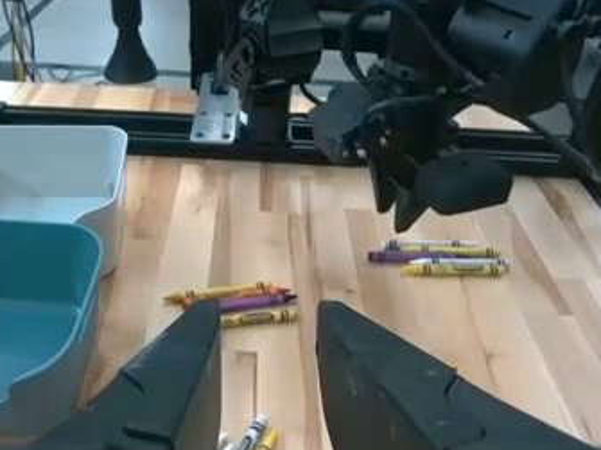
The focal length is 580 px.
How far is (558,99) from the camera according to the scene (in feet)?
1.320

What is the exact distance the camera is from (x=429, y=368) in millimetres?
80

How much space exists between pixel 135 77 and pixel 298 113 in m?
2.243

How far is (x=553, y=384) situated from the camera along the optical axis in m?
0.458

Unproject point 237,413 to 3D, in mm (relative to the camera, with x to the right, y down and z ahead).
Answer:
(-44, 130, 400)

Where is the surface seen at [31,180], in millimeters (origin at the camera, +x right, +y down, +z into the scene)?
(-268, -45, 548)

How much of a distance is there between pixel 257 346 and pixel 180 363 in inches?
15.05

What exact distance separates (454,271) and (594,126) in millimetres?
261

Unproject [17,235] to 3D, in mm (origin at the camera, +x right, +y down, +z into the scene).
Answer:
(-214, 8, 414)

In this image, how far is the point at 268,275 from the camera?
0.517m

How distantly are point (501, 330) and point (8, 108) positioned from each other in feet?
1.961

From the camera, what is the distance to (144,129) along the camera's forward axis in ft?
2.211

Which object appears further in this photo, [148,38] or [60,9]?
[60,9]

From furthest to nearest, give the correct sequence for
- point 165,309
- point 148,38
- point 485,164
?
1. point 148,38
2. point 165,309
3. point 485,164

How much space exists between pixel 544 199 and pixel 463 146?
108 millimetres

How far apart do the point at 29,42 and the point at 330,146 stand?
870 mm

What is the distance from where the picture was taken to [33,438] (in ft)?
1.172

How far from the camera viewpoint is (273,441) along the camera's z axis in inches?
14.99

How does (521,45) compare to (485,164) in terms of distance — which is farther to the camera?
(485,164)

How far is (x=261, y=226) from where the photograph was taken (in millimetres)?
571

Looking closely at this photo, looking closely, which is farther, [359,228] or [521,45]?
[359,228]

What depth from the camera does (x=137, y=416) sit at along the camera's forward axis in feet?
0.201

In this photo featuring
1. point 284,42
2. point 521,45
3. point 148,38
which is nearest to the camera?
point 521,45
